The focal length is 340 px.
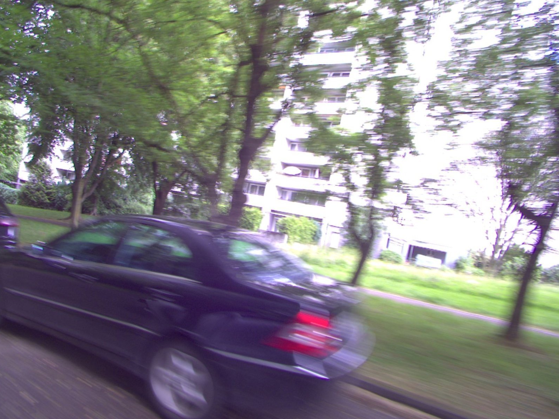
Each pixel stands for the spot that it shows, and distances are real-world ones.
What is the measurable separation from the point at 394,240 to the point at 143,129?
33657 millimetres

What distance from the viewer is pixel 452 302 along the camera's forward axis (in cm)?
1077

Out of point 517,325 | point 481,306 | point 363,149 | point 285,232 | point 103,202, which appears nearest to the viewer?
point 517,325

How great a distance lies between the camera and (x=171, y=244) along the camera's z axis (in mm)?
2730

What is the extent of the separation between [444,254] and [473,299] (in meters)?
37.9

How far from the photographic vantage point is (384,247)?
32.7 metres

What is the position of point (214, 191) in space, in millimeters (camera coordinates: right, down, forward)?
(-1146, -305, 6040)

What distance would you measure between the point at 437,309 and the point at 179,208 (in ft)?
43.1

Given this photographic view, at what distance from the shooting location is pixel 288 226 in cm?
2798

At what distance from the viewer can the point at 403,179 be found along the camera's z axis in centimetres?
808

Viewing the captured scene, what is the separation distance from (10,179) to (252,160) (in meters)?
58.2

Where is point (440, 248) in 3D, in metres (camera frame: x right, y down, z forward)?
(19.49, 4.62, 42.63)

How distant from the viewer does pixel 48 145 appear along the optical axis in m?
28.0

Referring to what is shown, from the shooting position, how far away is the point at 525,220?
650 cm

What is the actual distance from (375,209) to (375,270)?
8.00 metres

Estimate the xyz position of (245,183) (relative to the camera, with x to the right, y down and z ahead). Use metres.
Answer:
(-0.57, -0.41, 5.64)

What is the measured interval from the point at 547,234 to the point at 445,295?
6.51 meters

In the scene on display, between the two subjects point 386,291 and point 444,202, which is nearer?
point 444,202

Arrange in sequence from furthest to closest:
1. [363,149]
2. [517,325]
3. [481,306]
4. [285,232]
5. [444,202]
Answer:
[285,232] → [481,306] → [363,149] → [444,202] → [517,325]

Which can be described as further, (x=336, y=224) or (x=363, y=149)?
(x=336, y=224)

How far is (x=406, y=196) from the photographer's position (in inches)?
303

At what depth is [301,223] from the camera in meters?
29.9

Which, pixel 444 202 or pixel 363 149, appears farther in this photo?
pixel 363 149
